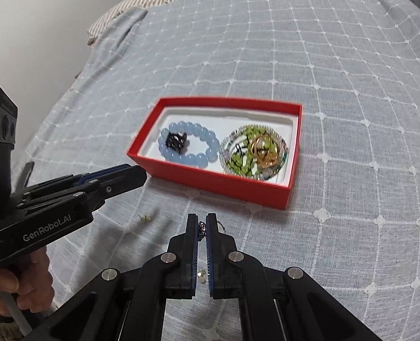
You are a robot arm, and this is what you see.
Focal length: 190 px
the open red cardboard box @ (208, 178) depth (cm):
17.9
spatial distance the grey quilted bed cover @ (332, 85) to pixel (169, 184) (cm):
30.3
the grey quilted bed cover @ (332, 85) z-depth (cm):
24.8
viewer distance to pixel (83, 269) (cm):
20.0
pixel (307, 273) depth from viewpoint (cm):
13.9
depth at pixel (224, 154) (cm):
19.1
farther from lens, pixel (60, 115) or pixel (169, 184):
pixel (60, 115)
